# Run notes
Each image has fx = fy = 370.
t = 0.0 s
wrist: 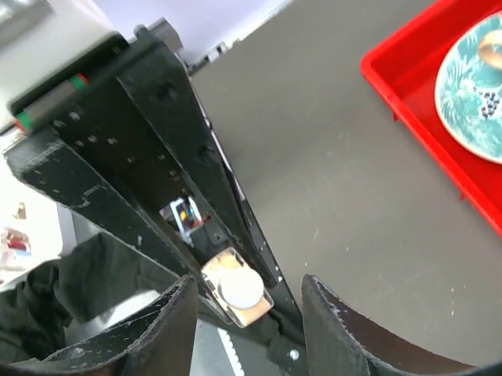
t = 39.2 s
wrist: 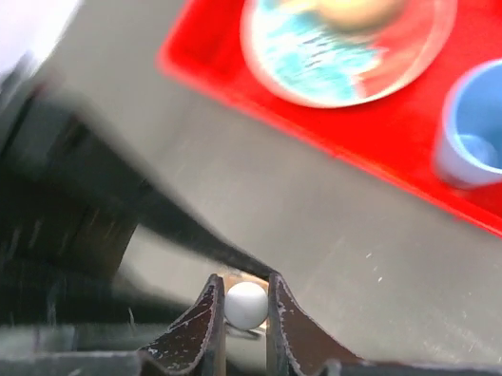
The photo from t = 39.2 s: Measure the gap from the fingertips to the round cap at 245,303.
1.2 inches.
